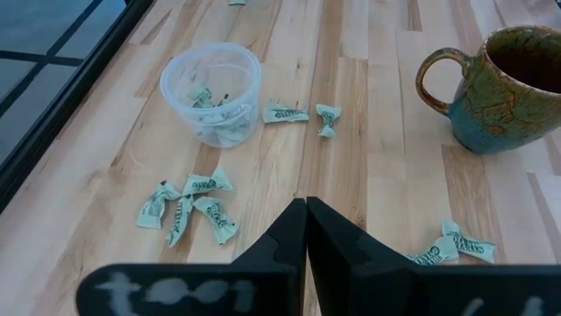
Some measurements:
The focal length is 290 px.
tcp to the glazed mug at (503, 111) along the approach axis, how far
I need it in centimetres. Use a full sentence. Along the gripper's pointing direction, the glazed mug lies ahead of the fingertips by 16.6 cm.
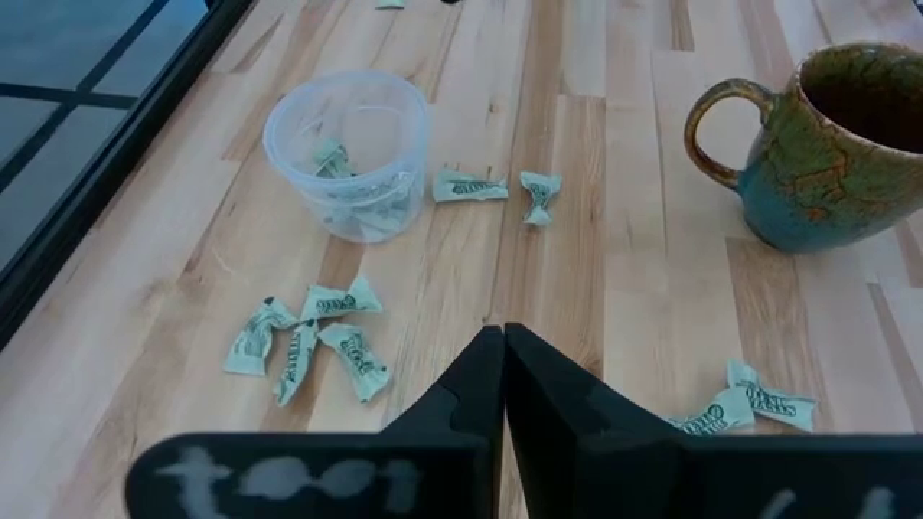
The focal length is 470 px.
tcp to the glazed mug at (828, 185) along the approach axis, how far
I need it in centimetres. Use a full sentence. Along the gripper's pointing direction, the glazed mug lies ahead of the fingertips by 16.6 cm.
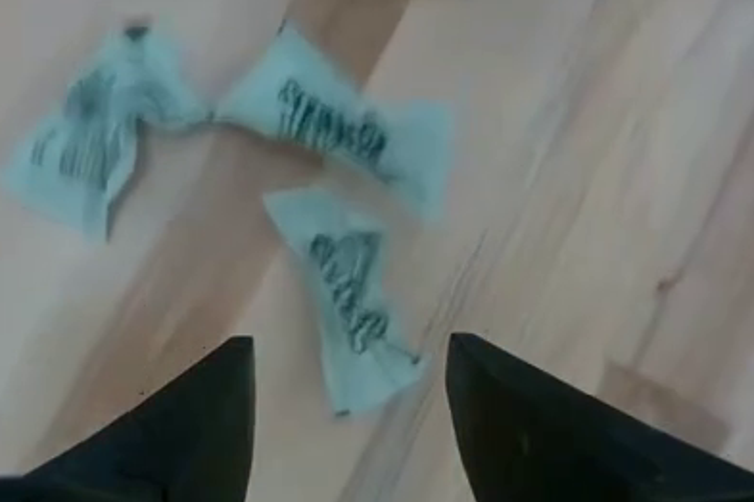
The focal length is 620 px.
tcp to the pale green-and-white wrapper at (332, 236) along the approach axis, how far
I need it in centimetres. Use a full sentence. Along the gripper's pointing direction, the pale green-and-white wrapper at (332, 236) lies ahead of the fingertips by 4.5 cm.
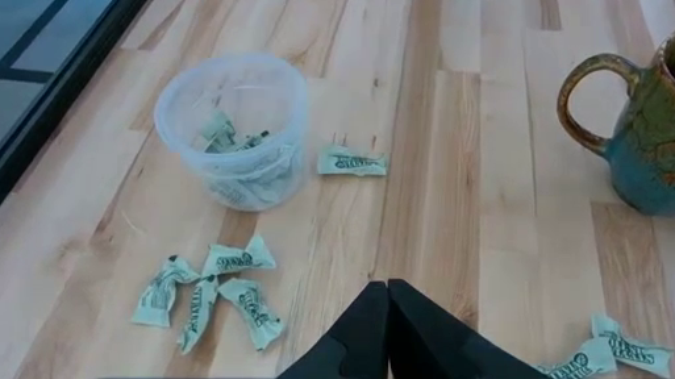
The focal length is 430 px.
tcp to the pale green-and-white wrapper at (645, 357) along the approach axis, how far
I need it in centimetres. Use a full sentence. Along the gripper's pointing direction, the pale green-and-white wrapper at (645, 357) lies ahead of the fingertips by 12.7 cm.
